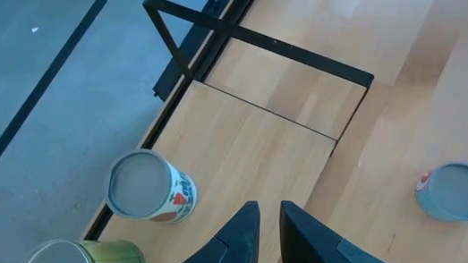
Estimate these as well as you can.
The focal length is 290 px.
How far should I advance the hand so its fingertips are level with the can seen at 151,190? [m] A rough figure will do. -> I'd say 0.14 meters.
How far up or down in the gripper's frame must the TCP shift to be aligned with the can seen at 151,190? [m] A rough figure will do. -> Move the gripper 0.06 meters down.
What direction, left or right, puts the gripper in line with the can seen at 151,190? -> Confirmed: left.
